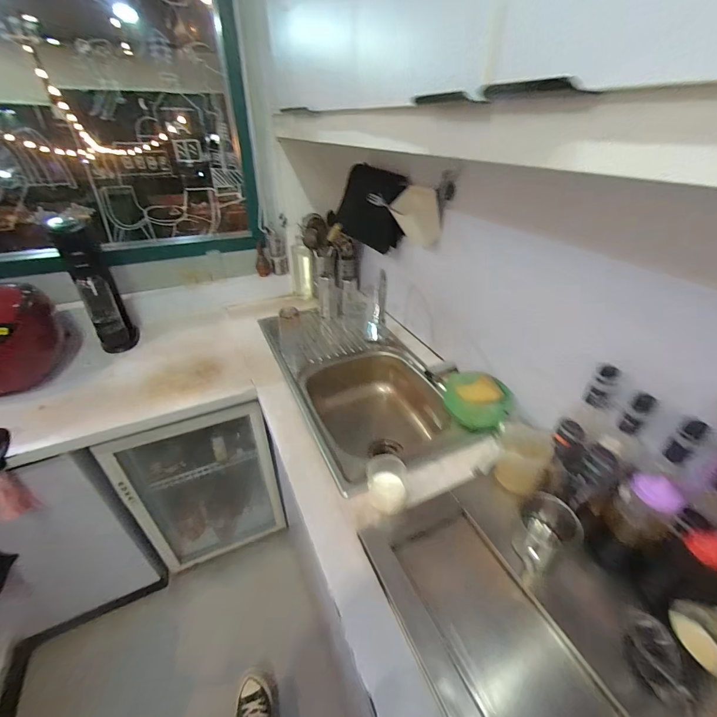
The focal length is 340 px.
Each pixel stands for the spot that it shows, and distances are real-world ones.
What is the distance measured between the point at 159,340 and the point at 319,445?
0.907 meters

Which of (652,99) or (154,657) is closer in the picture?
(652,99)

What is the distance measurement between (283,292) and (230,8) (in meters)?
0.926

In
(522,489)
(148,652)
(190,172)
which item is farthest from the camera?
(148,652)

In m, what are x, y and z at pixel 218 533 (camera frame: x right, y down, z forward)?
(-0.600, 0.749, 1.435)

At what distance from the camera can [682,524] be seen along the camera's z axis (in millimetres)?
507

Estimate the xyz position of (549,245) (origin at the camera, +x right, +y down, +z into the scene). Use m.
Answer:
(0.414, -0.243, 0.725)

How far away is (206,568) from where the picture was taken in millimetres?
1444

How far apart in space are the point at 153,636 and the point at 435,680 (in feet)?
4.829

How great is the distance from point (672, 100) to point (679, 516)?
562 mm

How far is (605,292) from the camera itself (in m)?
0.661

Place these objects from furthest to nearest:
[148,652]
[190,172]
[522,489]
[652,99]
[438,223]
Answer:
[148,652] → [190,172] → [438,223] → [522,489] → [652,99]

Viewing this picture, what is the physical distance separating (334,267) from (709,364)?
3.829 feet

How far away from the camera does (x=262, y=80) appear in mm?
1127

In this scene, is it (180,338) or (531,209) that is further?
(180,338)

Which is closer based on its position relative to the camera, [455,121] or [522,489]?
[455,121]

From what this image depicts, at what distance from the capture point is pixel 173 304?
1349mm

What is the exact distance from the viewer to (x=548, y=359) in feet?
2.549

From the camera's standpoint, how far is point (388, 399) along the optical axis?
1.191 m

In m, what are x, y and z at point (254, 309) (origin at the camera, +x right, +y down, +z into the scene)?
(-0.462, -0.218, 1.486)

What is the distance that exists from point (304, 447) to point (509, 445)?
46.8cm

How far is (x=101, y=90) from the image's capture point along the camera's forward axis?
104.3 centimetres

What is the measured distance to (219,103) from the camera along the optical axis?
120.7 cm
